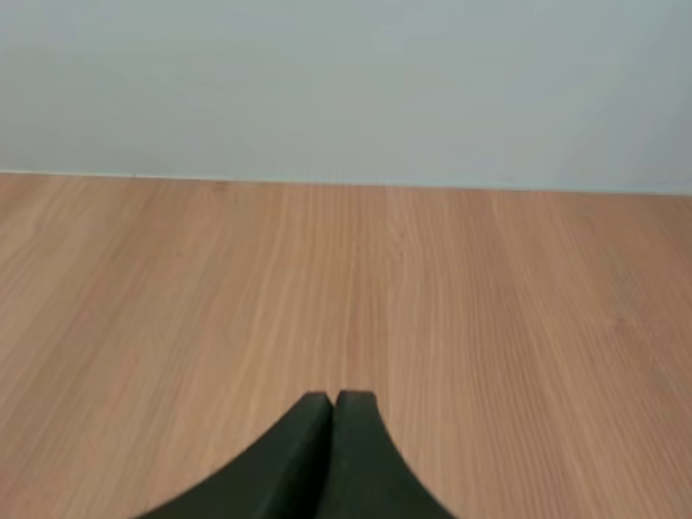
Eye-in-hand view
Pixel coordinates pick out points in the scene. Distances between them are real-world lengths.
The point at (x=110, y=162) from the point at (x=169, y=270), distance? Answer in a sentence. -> Measured point to point, the point at (x=110, y=162) and the point at (x=169, y=270) are 14.6 centimeters apart.
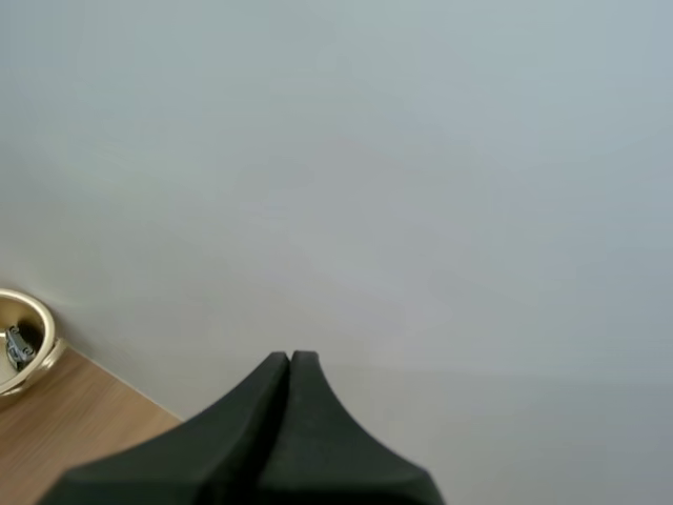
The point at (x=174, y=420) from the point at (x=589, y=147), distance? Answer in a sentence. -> Measured point to point, the point at (x=174, y=420) and the point at (x=589, y=147) are 56.1 centimeters apart.
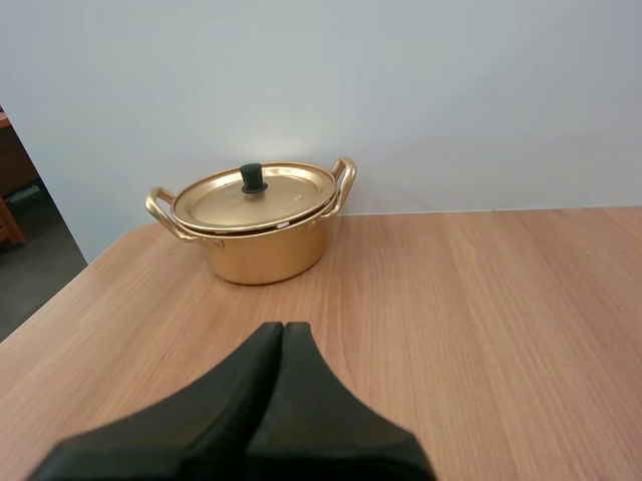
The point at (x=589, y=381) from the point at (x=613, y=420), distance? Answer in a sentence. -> Measured point to point, the point at (x=589, y=381) and the point at (x=613, y=420) are 2.8 centimeters apart.
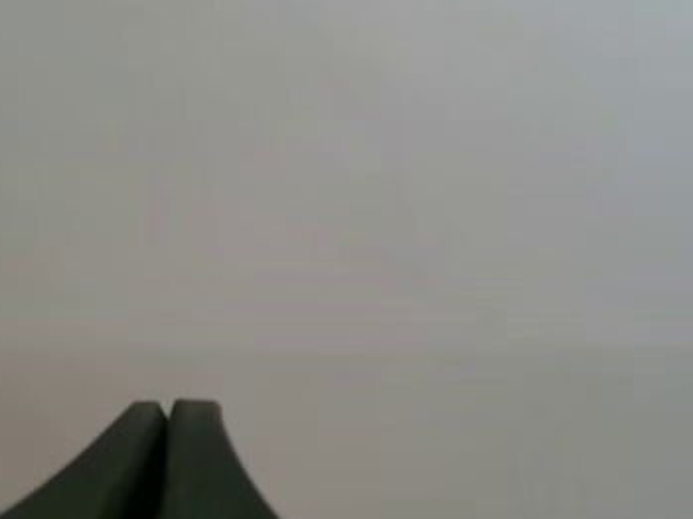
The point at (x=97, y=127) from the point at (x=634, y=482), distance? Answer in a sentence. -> Measured point to point, the point at (x=97, y=127) and the point at (x=634, y=482) are 35.2 centimeters apart.
